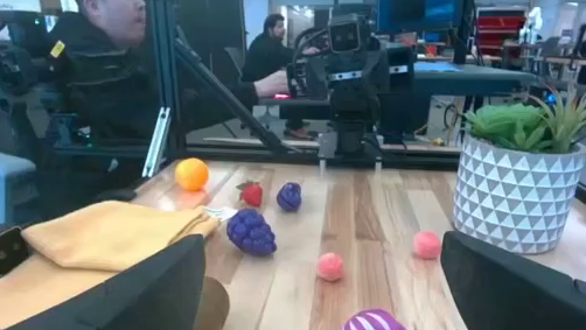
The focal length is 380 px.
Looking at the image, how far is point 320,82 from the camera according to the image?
22.27 inches

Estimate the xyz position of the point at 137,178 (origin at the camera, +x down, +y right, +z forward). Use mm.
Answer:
(28, -306, 741)

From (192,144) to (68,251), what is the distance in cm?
42.7

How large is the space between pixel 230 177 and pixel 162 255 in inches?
24.00

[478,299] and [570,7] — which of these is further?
[570,7]

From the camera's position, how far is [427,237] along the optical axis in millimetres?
438

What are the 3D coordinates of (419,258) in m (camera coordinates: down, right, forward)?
(0.109, 0.148, 0.441)

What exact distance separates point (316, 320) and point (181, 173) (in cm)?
36.7

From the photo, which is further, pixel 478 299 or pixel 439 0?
pixel 439 0

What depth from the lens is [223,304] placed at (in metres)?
0.313

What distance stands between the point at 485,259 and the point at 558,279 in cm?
1.5

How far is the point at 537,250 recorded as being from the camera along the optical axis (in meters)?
0.443

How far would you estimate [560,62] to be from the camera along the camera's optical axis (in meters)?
4.117

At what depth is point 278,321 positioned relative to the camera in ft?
1.109

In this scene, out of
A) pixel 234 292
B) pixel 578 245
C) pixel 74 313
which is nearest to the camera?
pixel 74 313

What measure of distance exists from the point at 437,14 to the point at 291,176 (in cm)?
69.8

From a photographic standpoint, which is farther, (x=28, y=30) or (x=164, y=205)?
(x=28, y=30)

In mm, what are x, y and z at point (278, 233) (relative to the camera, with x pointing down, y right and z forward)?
(90, -19, 495)

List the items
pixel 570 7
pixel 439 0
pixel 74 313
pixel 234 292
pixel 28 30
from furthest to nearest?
pixel 570 7 → pixel 439 0 → pixel 28 30 → pixel 234 292 → pixel 74 313

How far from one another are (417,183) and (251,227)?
361 millimetres

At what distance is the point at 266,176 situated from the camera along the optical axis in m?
0.700

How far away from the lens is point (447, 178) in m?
0.690

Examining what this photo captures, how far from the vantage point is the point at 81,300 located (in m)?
0.066
